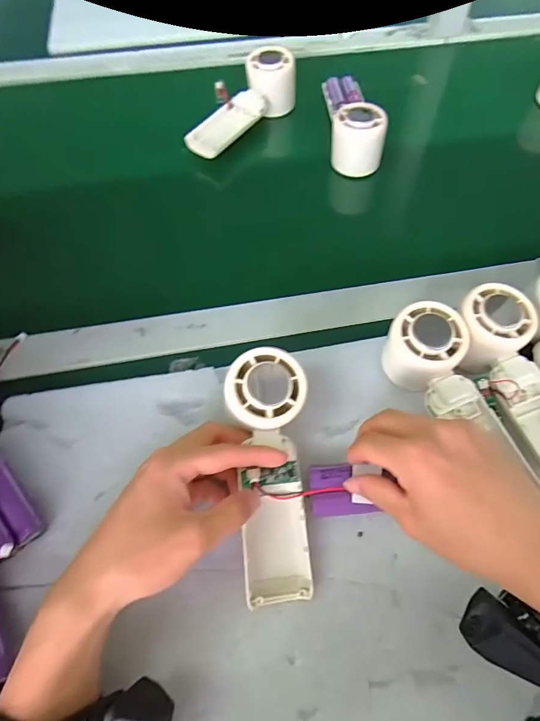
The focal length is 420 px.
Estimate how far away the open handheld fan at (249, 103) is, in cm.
49.4
